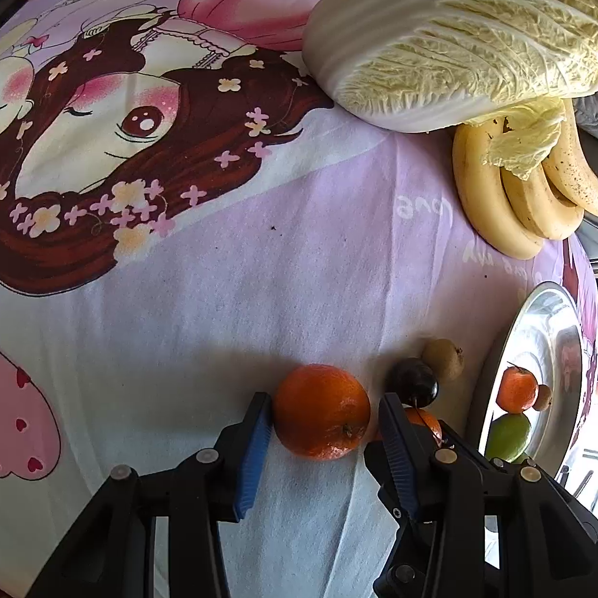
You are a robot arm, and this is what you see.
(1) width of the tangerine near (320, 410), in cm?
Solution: 4.0 cm
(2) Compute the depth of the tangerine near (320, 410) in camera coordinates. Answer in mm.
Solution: 108 mm
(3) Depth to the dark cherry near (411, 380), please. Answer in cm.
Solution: 14.1 cm
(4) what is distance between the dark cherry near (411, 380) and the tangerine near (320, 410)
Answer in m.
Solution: 0.056 m
